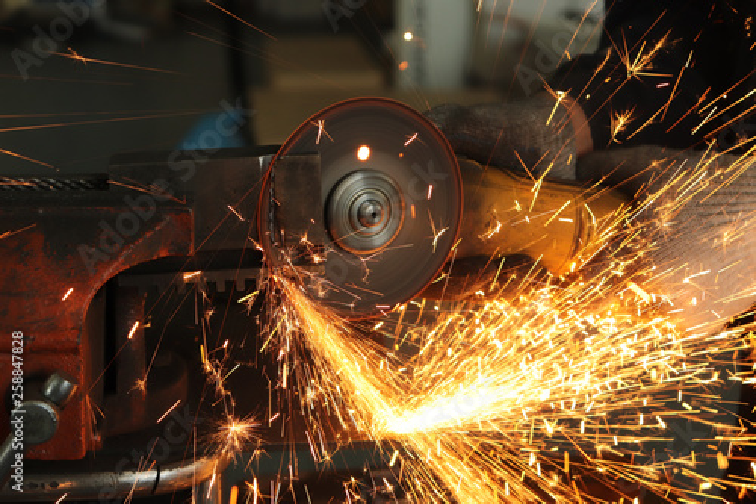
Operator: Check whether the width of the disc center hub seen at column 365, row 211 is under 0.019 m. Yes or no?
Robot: No.
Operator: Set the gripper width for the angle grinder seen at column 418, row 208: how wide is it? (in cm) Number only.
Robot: 10.6
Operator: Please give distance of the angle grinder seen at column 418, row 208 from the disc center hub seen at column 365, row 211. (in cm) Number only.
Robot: 3.7
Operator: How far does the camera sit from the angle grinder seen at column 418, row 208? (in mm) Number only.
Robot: 596
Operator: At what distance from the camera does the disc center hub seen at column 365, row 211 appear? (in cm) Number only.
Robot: 57.5
